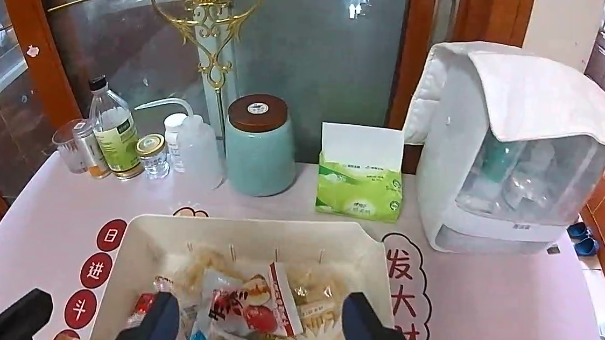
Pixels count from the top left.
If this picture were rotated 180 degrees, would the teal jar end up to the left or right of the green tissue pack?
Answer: Right.
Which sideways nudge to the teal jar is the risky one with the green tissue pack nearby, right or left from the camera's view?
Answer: Right.
